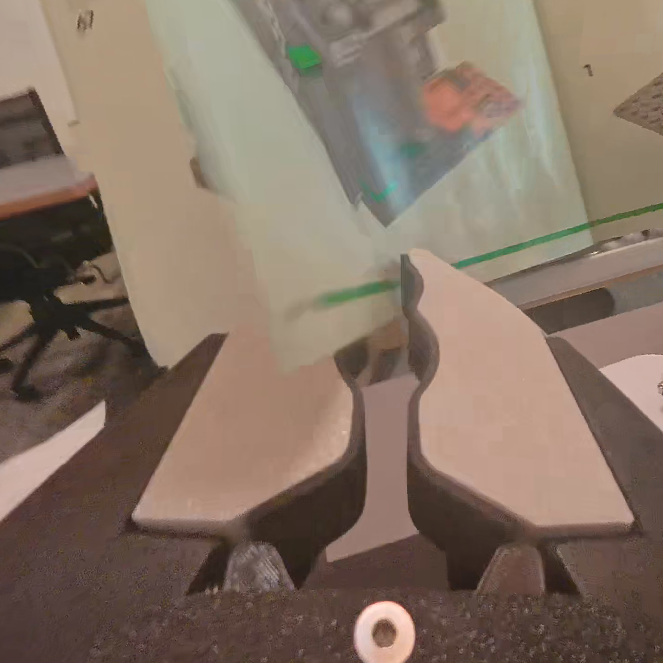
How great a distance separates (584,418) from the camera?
2.96 inches

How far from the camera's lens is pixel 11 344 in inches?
86.28

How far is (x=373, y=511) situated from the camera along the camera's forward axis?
1.095ft

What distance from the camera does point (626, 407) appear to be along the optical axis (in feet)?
0.251

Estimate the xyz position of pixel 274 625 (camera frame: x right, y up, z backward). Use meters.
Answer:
(-0.005, -0.029, -0.053)

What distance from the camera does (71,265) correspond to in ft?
5.076

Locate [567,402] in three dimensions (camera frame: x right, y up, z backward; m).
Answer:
(0.039, -0.011, -0.078)

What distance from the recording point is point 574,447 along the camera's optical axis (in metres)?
0.071

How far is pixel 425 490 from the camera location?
7.2 centimetres

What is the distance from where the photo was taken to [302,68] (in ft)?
0.451

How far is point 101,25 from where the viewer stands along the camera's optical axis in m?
0.198
